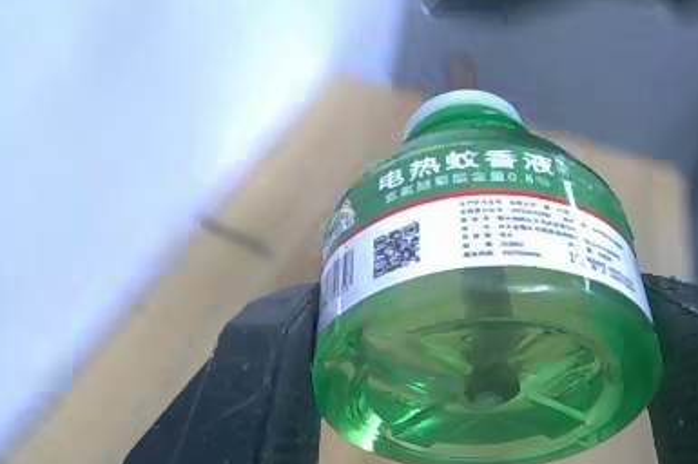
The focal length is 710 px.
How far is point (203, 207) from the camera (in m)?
0.423
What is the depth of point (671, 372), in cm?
8.4
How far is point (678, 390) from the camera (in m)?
0.082
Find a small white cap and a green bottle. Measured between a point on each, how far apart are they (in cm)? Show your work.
Small white cap: at (463, 96), depth ≈ 11.4 cm
Green bottle: at (486, 341), depth ≈ 7.9 cm
Difference in the image plane ≈ 3.4 cm
Depth difference = 11.4 - 7.9 = 3.5 cm
Straight-line distance = sqrt(difference in the image plane^2 + depth difference^2) = sqrt(3.4^2 + 3.5^2) = 4.9 cm
